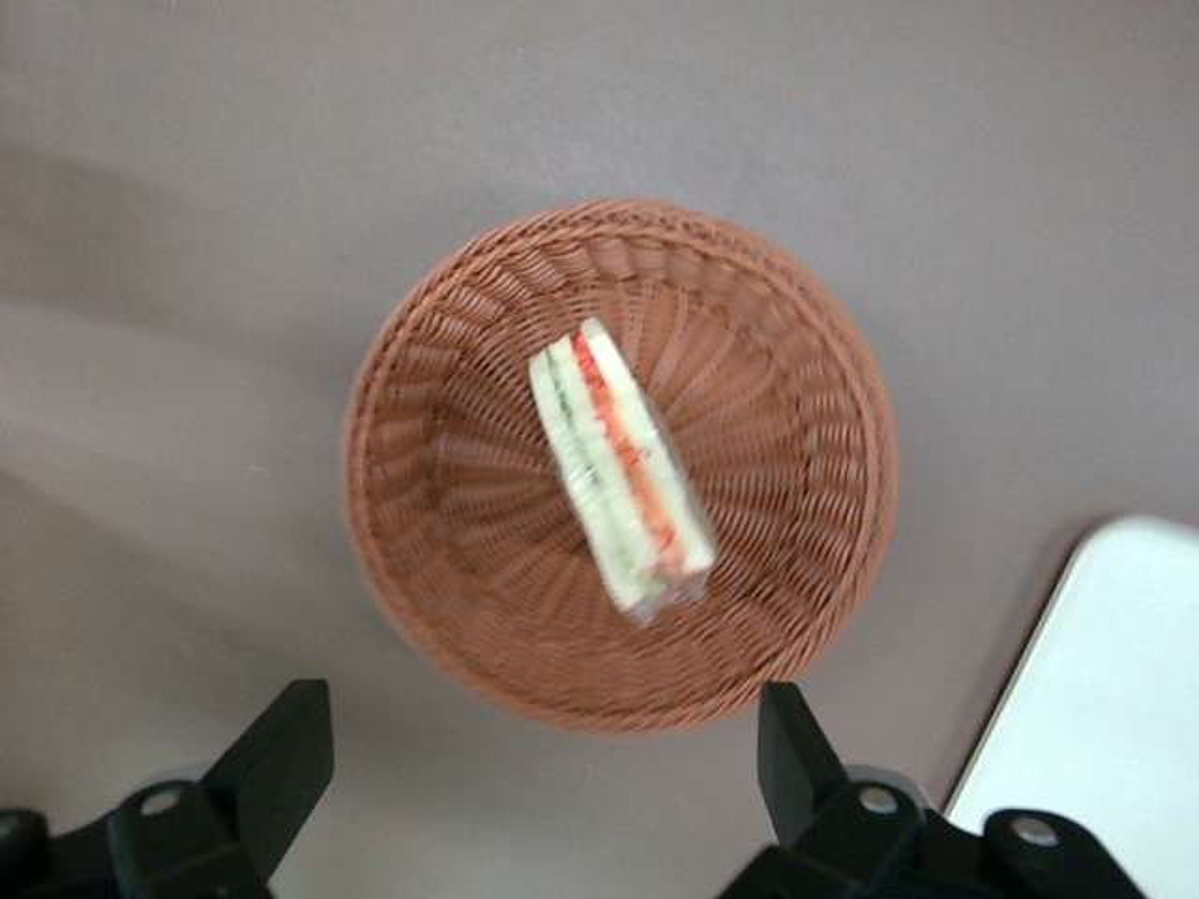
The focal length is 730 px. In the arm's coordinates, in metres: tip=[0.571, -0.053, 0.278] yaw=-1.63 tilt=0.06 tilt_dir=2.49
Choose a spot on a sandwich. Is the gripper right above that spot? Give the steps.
Sandwich: at (619, 471)
Where the gripper would land: (589, 489)
Offset right in the picture: about 0.015 m
Offset up in the picture: about 0.008 m
Picture right, in the arm's axes = (cos(yaw), sin(yaw)) = (cos(-1.63), sin(-1.63)) = (-0.059, -0.998)
Picture up, in the arm's axes = (-sin(yaw), cos(yaw)) = (0.998, -0.059)
Move = offset right * picture right + offset up * picture up = 0.015 * (-0.059, -0.998) + 0.008 * (0.998, -0.059) = (0.007, -0.015) m
New position = tip + move = (0.571, -0.053) + (0.007, -0.015) = (0.578, -0.068) m
Distance to move = sqrt(0.007^2 + (-0.015)^2) = 0.017 m
Lined up (within 0.02 m)? 0.017 < 0.02, so yes
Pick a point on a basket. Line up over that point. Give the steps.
Basket: at (433, 564)
Where the gripper would land: (589, 489)
Offset right in the picture: about -0.094 m
Offset up in the picture: about -0.065 m
Picture right, in the arm's axes = (cos(yaw), sin(yaw)) = (cos(-1.63), sin(-1.63)) = (-0.059, -0.998)
Picture up, in the arm's axes = (-sin(yaw), cos(yaw)) = (0.998, -0.059)
Move = offset right * picture right + offset up * picture up = -0.094 * (-0.059, -0.998) + (-0.065) * (0.998, -0.059) = (-0.059, 0.098) m
New position = tip + move = (0.571, -0.053) + (-0.059, 0.098) = (0.512, 0.045) m
Distance to move = sqrt((-0.059)^2 + 0.098^2) = 0.114 m
Lined up to begin with (within 0.02 m)? 0.114 >= 0.02, so no
